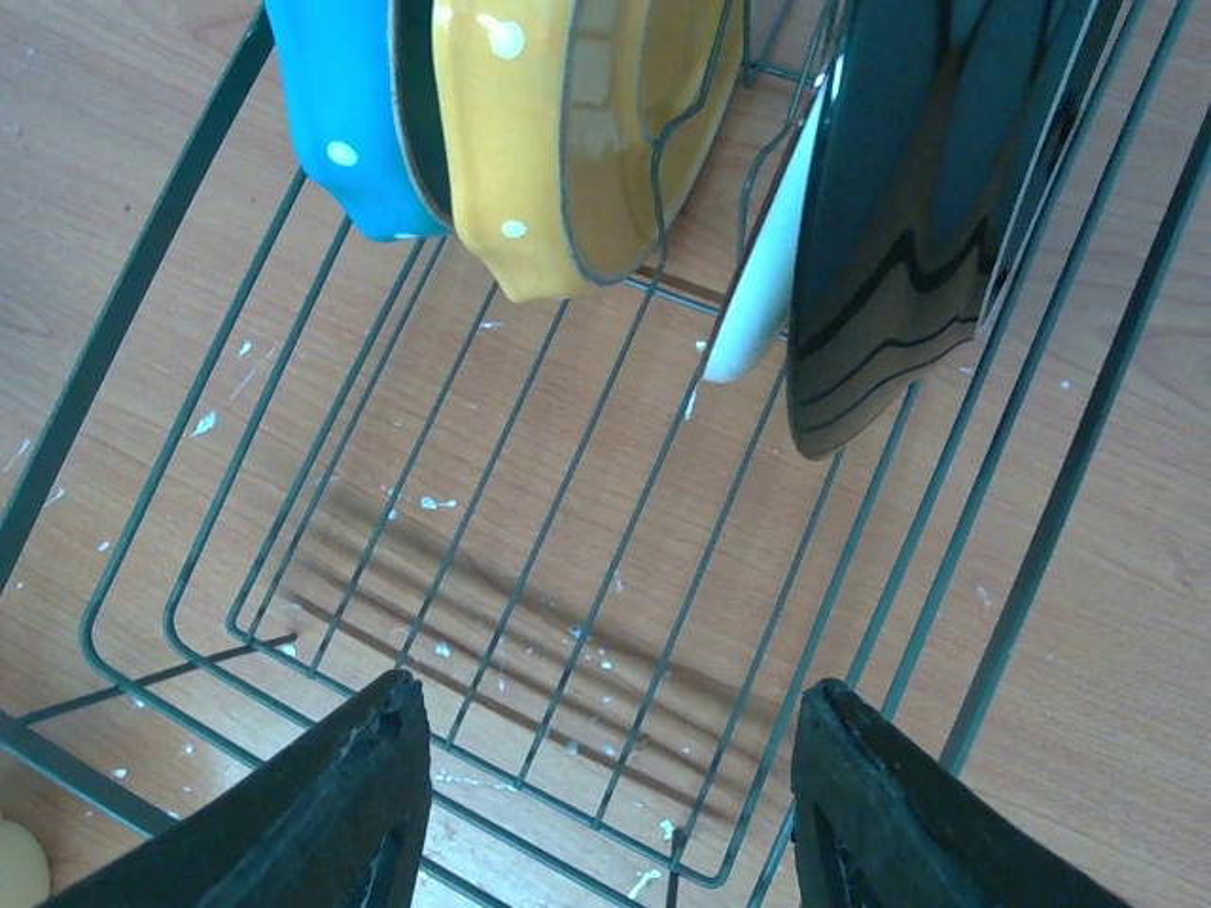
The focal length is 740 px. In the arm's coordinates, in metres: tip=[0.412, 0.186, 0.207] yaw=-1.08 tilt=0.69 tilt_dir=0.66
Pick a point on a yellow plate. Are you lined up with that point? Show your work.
Yellow plate: at (557, 89)
Spot straight below the gripper: (688, 631)
Error right in the image ≈ -0.018 m
Error up in the image ≈ 0.123 m
Image right, in the arm's axes = (cos(yaw), sin(yaw)) = (cos(-1.08), sin(-1.08)) = (0.471, -0.882)
Image up, in the arm's axes = (-sin(yaw), cos(yaw)) = (0.882, 0.471)
Move = error right × image right + error up × image up = -0.018 × (0.471, -0.882) + 0.123 × (0.882, 0.471) = (0.100, 0.074) m
New position = tip + move = (0.412, 0.186) + (0.100, 0.074) = (0.512, 0.260) m
Length of the move = √(0.100² + 0.074²) = 0.124 m
Lined up (within 0.02 m)? 0.124 ≥ 0.02, so no
